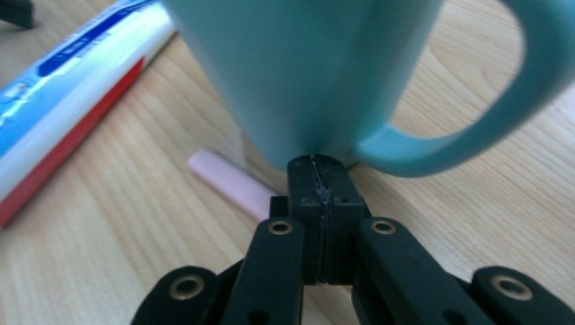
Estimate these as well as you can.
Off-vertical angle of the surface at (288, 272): 52 degrees
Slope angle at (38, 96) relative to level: 32 degrees
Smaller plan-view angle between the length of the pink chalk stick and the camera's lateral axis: 38 degrees
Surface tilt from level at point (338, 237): 44 degrees
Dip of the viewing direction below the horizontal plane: 59 degrees
